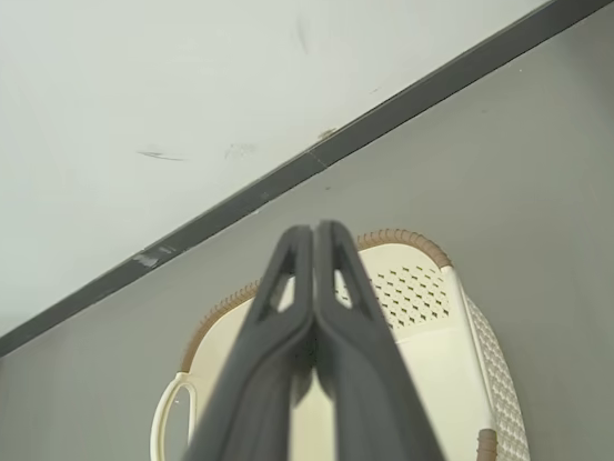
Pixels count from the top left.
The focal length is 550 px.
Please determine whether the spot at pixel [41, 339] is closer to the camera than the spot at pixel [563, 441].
Nope
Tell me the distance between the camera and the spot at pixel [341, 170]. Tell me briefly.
Depth: 71cm.
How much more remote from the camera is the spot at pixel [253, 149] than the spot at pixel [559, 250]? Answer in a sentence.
I'd say 21cm.
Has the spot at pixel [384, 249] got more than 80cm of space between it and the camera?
Nope
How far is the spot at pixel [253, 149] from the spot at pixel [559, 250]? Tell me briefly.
roughly 38cm
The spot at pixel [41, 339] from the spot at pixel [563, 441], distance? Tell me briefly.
approx 89cm
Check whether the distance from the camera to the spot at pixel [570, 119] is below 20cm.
Nope
